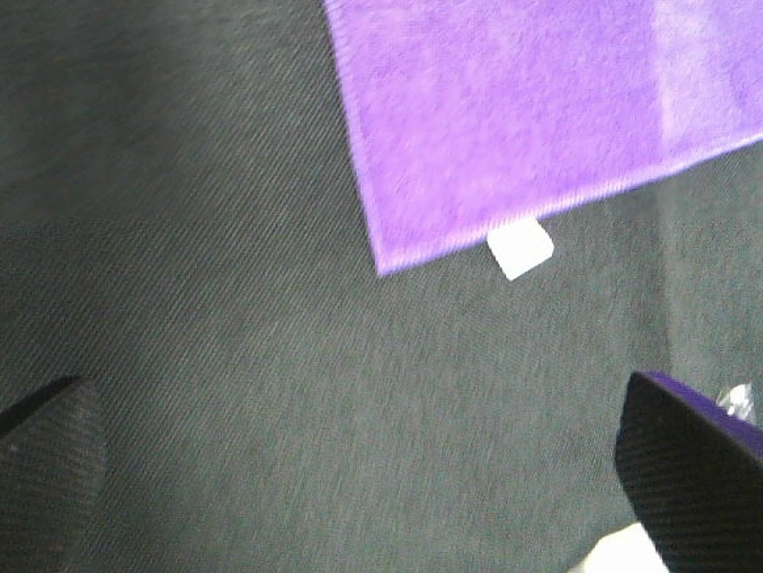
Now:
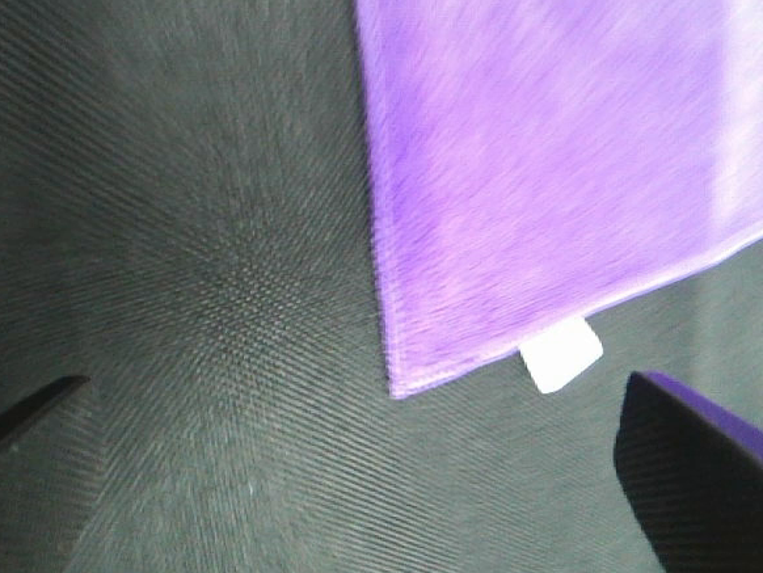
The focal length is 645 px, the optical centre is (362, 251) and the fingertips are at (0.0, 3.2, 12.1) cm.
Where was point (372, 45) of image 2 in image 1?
[335, 7]
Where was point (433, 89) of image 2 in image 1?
[387, 36]
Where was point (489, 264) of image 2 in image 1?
[450, 171]
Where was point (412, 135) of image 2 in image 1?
[373, 71]
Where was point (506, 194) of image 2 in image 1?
[458, 117]
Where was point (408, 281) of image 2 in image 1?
[380, 181]
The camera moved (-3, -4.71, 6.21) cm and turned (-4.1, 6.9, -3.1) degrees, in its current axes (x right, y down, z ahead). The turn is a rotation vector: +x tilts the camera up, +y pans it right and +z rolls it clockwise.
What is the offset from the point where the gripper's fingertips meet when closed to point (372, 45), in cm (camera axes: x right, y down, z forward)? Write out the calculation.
In image 1: (335, 7)
Lens distortion: small
Without the rotation = (335, 7) rotated by (4.1, -6.9, 3.1) degrees = (270, -54)
Shift in x = 270 − 372 = -102 px
Pixels from centre = 270 − 362 = -92 px
Depth = (focal length × move right − pixels from centre × move ahead) / shift = (645 × (-3) − (-92) × 6.21) / (-102) = (-1935 − (-571.32)) / (-102) = -1363.68 / (-102) = 13.4 cm
Right of the camera = (x − centre x) × depth / focal length = (372 − 362) × 13.4 / 645 = 0.2 cm
Down from the camera = (y − centre y) × depth / focal length = (45 − 251) × 13.4 / 645 = -4.3 cm
From the fingertips = (right, down, depth) − fingertips = (0.2, -4.3, 13.4) − (0.0, 3.2, 12.1) = (0.2, -7.5, 1.3) cm
Between the fingers? no
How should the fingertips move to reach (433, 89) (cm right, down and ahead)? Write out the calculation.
In image 1: (387, 36)
Lens distortion: small
Without the rotation = (387, 36) rotated by (4.1, -6.9, 3.1) degrees = (322, -17)
Shift in x = 322 − 433 = -111 px
Pixels from centre = 322 − 362 = -40 px
Depth = (focal length × move right − pixels from centre × move ahead) / shift = (645 × (-3) − (-40) × 6.21) / (-111) = (-1935 − (-248.4)) / (-111) = -1686.6 / (-111) = 15.2 cm
Right of the camera = (x − centre x) × depth / focal length = (433 − 362) × 15.2 / 645 = 1.7 cm
Down from the camera = (y − centre y) × depth / focal length = (89 − 251) × 15.2 / 645 = -3.8 cm
From the fingertips = (right, down, depth) − fingertips = (1.7, -3.8, 15.2) − (0.0, 3.2, 12.1) = (1.7, -7.0, 3.1) cm
Between the fingers? no
